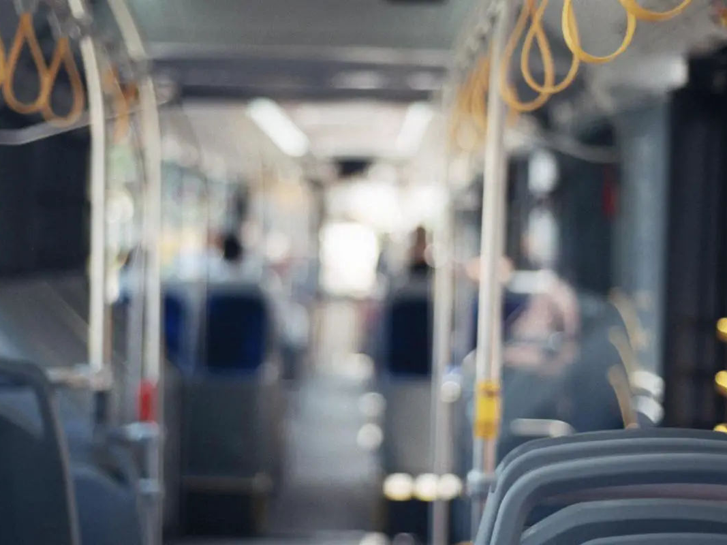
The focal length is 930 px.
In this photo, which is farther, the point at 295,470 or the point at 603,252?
the point at 295,470

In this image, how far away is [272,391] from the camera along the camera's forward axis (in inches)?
232

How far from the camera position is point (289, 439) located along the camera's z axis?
8.33 meters

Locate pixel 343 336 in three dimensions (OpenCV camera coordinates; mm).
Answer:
(-289, 940, 13553)

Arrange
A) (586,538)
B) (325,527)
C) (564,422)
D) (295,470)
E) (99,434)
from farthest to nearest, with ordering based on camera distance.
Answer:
1. (295,470)
2. (325,527)
3. (564,422)
4. (99,434)
5. (586,538)

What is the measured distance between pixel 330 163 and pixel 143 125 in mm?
9068

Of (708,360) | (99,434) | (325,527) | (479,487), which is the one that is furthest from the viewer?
(325,527)

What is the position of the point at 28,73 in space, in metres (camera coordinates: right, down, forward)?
(-1.30, -0.77, 3.58)

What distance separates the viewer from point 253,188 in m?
11.7

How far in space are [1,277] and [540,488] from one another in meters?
3.13

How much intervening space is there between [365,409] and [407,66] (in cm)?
608

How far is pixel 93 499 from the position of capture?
2.68 meters

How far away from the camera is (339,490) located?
6.75 m

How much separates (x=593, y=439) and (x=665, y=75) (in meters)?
2.28

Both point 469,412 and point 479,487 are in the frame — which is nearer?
point 479,487

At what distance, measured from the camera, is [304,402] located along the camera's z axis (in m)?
10.1

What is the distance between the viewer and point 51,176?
461 centimetres

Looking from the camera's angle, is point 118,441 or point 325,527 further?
point 325,527

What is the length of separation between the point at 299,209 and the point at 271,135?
426 centimetres

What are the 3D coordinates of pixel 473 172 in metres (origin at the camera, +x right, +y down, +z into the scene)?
(0.64, -0.58, 5.42)

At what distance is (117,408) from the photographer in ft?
14.7

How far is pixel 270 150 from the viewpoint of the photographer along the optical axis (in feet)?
33.8

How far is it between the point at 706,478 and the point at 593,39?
1479 mm
